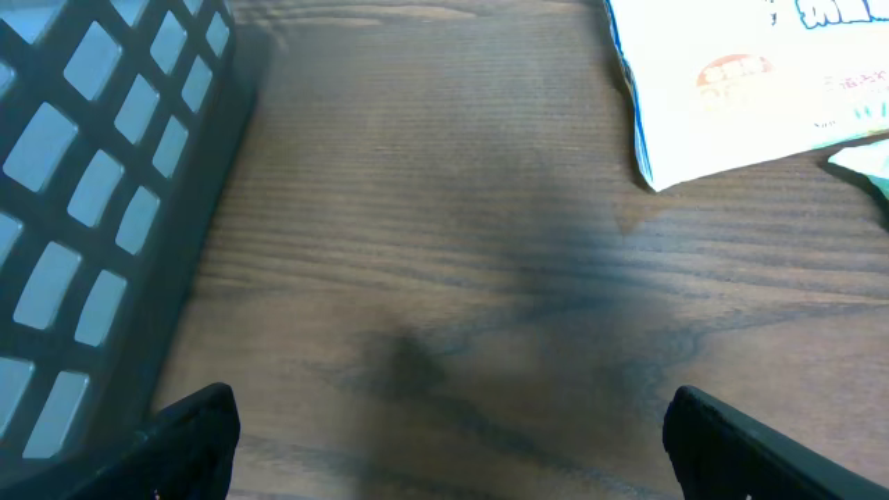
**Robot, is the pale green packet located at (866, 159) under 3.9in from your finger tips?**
no

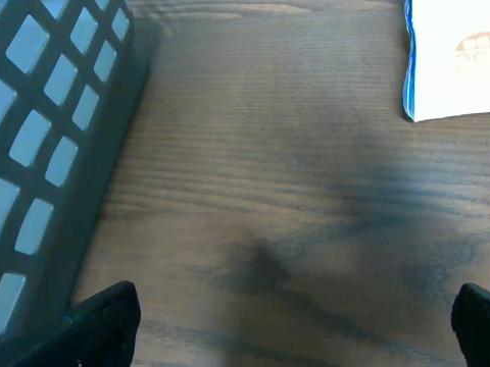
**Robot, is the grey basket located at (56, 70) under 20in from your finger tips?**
yes

